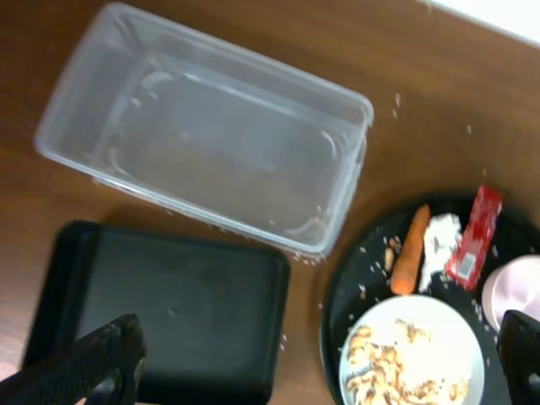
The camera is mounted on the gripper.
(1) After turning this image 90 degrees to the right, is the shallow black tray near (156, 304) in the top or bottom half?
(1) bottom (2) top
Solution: 2
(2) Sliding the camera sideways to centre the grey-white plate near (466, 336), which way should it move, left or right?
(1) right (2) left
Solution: 1
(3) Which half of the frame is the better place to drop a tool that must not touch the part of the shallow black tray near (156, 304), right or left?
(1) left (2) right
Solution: 2
